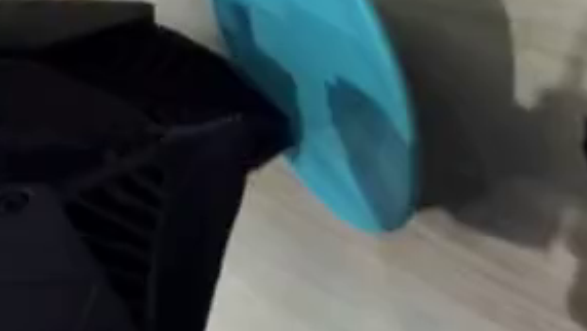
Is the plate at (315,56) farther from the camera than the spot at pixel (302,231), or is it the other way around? the spot at pixel (302,231)
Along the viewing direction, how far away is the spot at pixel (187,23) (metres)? approx. 0.305 m
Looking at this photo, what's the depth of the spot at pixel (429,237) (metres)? approx. 0.250 m
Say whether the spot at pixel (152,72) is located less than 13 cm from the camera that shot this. no
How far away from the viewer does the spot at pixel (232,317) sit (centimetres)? approx. 34.3 cm
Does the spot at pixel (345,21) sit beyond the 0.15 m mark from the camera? yes
